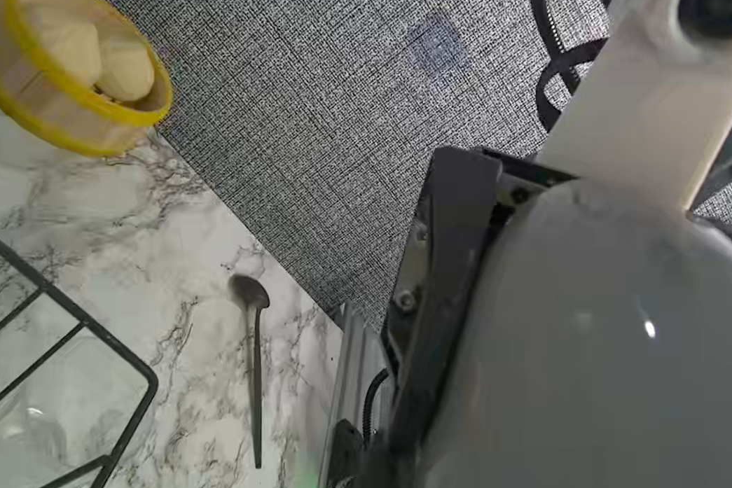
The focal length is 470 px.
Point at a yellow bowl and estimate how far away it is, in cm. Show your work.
Location: (75, 117)
Opposite edges: (15, 121), (121, 15)
Apparent size = sqrt((121 - 15)^2 + (121 - 15)^2) = 150 px
True size: about 14.4 cm
Distance from the camera = focal length * true size / apparent size = 470 * 14.4 / 150 = 45.1 cm
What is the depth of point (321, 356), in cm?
60.4
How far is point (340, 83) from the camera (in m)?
0.608
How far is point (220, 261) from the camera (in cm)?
53.4
